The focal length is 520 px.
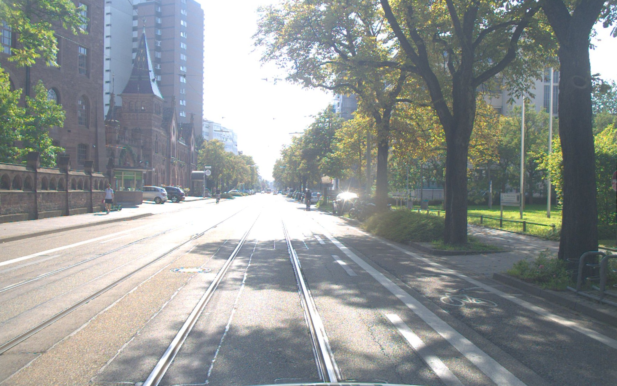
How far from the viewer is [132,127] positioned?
62046 millimetres

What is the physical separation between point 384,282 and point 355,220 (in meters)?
19.9

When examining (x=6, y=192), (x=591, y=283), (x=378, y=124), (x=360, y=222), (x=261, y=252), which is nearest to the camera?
(x=591, y=283)

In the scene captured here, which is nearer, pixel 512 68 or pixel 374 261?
pixel 374 261

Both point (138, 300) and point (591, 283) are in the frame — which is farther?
point (591, 283)

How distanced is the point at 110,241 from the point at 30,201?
897 cm

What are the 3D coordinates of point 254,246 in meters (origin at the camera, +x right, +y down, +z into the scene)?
(-1.68, 1.55, 14.86)

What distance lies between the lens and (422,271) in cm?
1070

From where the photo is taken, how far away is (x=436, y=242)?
1592cm

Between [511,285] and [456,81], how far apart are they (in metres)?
8.22

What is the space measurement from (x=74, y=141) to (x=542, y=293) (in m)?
40.0

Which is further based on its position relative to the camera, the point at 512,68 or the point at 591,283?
the point at 512,68

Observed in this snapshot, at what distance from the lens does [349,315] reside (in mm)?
6408

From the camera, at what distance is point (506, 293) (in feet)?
28.3

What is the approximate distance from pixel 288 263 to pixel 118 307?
5.07 meters

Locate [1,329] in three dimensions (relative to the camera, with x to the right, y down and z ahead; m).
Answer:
(-3.41, 1.45, 5.67)

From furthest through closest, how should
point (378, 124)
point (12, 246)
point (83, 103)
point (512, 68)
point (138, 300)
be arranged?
point (83, 103) → point (378, 124) → point (512, 68) → point (12, 246) → point (138, 300)

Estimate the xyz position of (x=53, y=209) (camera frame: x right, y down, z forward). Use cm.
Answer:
(-1249, 90, 2491)

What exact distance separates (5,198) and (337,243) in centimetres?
1367

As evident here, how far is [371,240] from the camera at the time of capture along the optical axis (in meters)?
17.5

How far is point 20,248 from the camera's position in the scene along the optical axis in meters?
14.1

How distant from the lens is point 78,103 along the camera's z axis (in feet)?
136

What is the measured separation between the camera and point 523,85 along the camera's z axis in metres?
15.9
